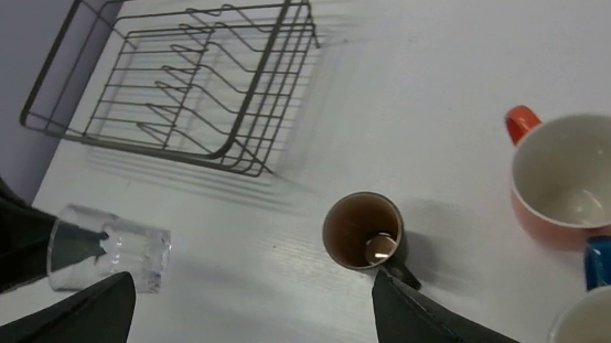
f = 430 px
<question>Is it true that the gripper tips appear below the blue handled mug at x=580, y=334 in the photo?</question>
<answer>no</answer>
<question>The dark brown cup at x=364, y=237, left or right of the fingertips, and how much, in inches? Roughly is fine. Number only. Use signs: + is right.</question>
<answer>+4</answer>
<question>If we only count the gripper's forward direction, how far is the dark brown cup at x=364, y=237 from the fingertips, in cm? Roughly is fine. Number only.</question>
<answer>19</answer>
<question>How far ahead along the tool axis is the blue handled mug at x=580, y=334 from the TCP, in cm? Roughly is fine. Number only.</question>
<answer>4</answer>
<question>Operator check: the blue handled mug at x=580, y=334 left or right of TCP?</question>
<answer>right</answer>
